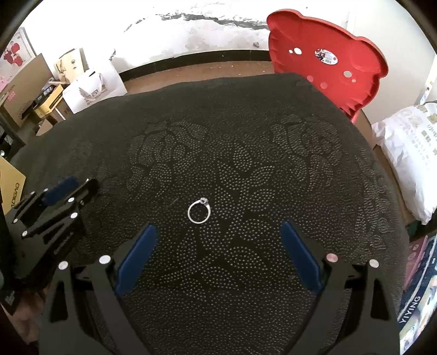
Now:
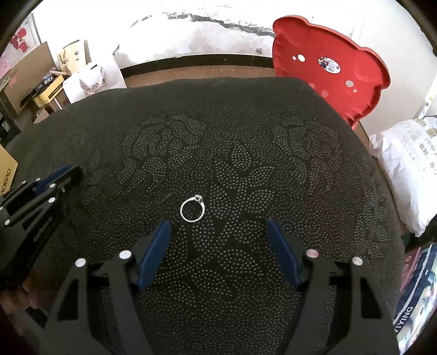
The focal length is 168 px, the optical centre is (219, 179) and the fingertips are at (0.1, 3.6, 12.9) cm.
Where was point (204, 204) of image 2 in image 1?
[209, 206]
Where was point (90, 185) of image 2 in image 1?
[100, 194]
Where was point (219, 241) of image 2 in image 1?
[225, 240]
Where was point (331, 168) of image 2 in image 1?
[331, 163]
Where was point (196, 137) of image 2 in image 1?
[198, 141]
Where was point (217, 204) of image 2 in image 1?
[221, 205]
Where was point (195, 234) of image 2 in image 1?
[203, 234]
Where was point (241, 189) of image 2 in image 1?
[244, 190]
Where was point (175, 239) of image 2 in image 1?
[184, 240]
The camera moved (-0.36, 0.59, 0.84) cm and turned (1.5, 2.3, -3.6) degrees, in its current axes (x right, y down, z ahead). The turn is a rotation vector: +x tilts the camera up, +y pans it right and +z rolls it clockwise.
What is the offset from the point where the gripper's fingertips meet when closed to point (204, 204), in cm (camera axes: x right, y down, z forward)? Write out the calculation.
Same point in image 1: (209, 206)
Lens distortion: small
With the camera's turn undone = (209, 206) rotated by (-1.5, -2.3, 3.6) degrees = (200, 210)
Parallax in y = 210 − 204 = 6 px, too small to triangulate
Depth ≈ 13.0 cm
Right of the camera = (x − centre x) × depth ÷ focal length = (204 − 219) × 13.0 ÷ 168 = -1.2 cm
Down from the camera = (y − centre y) × depth ÷ focal length = (204 − 179) × 13.0 ÷ 168 = 1.9 cm
From the fingertips = (right, down, depth) − fingertips = (-1.2, 1.9, 13.0) − (0.1, 3.6, 12.9) = (-1.3, -1.7, 0.1) cm
If I closed now, would that point be between the fingertips? maybe
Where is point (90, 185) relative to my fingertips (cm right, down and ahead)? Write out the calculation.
Same point in image 1: (100, 194)
Lens distortion: too large to triangulate
Depth ≈ 13.8 cm
Right of the camera ≈ -13.6 cm
Down from the camera ≈ 0.7 cm
From the fingertips = (right, down, depth) − fingertips = (-13.6, 0.7, 13.8) − (0.1, 3.6, 12.9) = (-13.7, -2.9, 0.9) cm
If I closed now, would that point be between the fingertips? no
